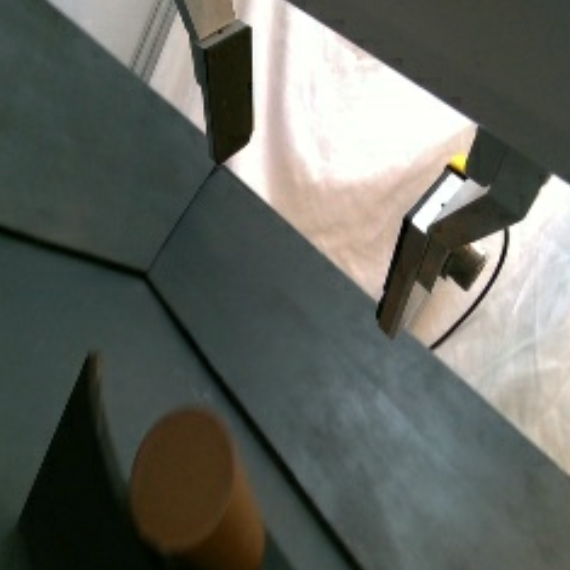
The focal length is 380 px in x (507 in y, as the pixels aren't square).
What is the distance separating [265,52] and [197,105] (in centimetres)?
18.9

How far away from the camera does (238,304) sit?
0.47m

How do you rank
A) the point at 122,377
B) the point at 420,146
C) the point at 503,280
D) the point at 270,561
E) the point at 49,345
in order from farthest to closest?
1. the point at 420,146
2. the point at 503,280
3. the point at 122,377
4. the point at 49,345
5. the point at 270,561

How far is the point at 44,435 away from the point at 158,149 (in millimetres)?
377

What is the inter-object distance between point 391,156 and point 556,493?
389 millimetres

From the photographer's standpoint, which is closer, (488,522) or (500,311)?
(488,522)

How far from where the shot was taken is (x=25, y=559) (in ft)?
0.55

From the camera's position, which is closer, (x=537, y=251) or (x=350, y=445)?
(x=350, y=445)

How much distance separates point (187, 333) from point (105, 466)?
294 millimetres

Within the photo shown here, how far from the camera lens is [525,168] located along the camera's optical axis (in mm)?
85

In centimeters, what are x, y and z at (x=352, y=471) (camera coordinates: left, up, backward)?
(-6.4, -13.2, -35.6)

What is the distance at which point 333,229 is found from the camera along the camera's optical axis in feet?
2.05

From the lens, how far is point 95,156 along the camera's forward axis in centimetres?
44.3

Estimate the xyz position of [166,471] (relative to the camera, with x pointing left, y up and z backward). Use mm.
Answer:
(45, -53, -140)

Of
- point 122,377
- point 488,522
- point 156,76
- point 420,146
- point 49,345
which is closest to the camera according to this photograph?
point 49,345

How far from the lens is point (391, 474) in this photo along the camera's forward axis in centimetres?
35.5

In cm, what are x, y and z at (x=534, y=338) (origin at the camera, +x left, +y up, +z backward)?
(-27.6, -4.4, -42.0)

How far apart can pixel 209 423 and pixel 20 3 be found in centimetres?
42.7

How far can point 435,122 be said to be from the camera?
565mm

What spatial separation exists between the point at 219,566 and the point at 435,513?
0.26 meters

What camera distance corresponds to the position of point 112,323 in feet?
1.21

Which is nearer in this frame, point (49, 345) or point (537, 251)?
point (49, 345)

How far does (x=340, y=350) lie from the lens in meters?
0.43
